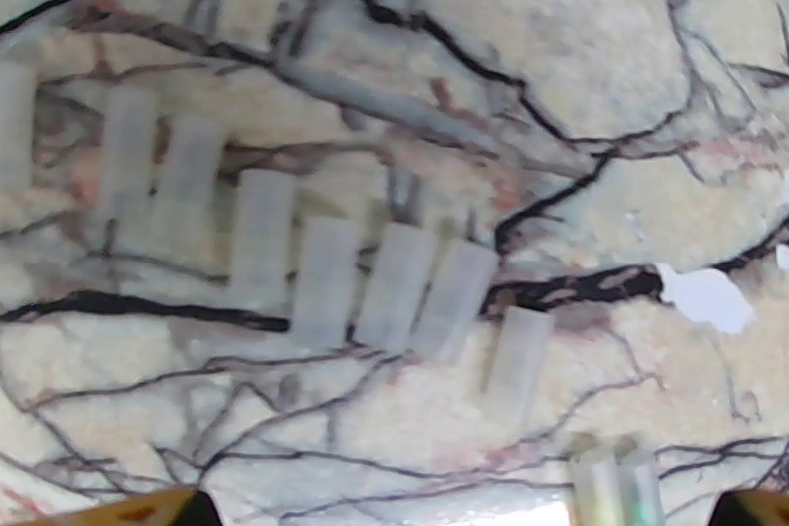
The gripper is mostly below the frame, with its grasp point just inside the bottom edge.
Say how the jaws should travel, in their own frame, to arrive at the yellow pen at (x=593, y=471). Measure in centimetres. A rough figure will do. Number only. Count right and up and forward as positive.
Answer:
5, -9, 8
